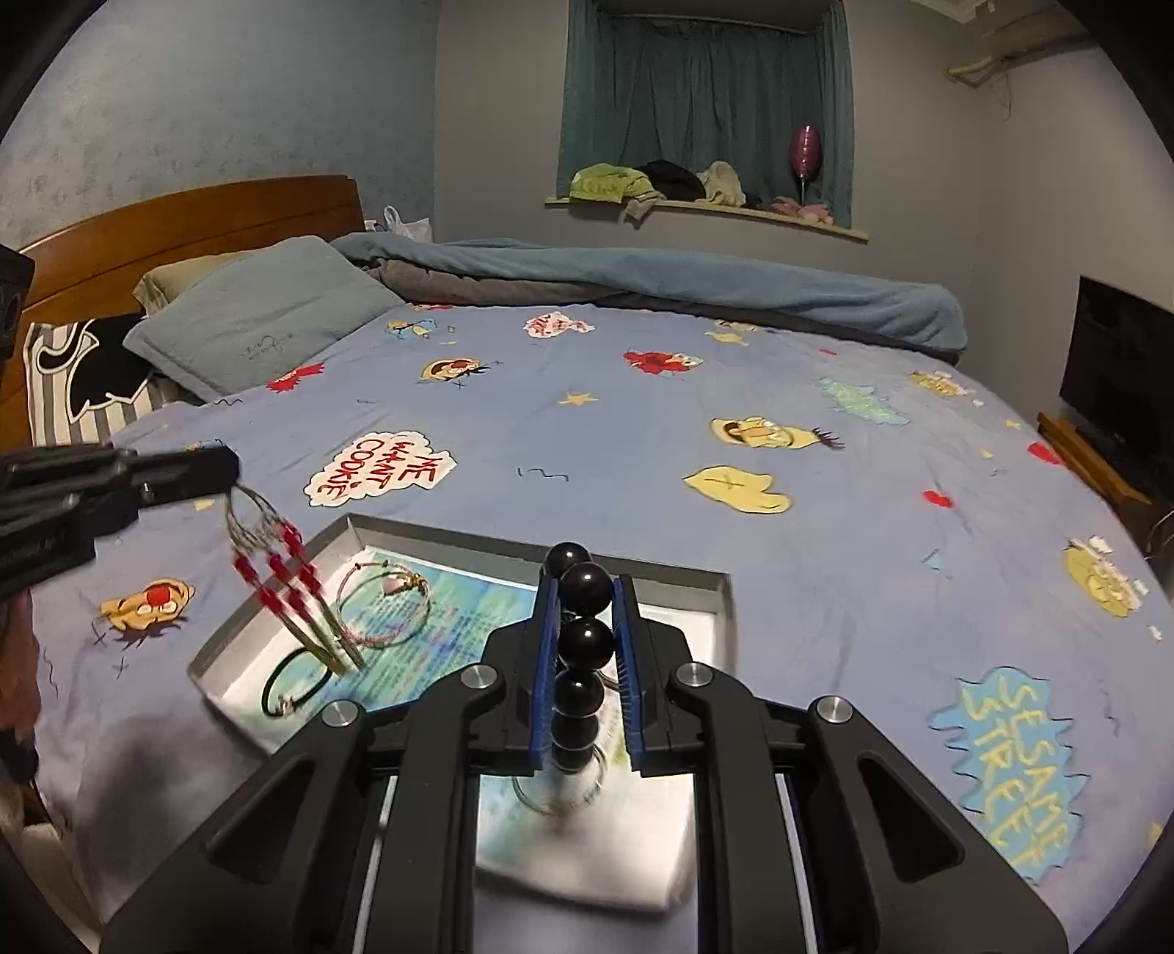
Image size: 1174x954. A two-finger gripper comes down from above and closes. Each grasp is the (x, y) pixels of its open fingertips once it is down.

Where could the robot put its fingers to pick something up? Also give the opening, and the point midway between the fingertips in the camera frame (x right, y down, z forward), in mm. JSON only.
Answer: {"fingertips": [[217, 548], [300, 511]], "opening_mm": 48, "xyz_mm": [-153, 23, 174]}

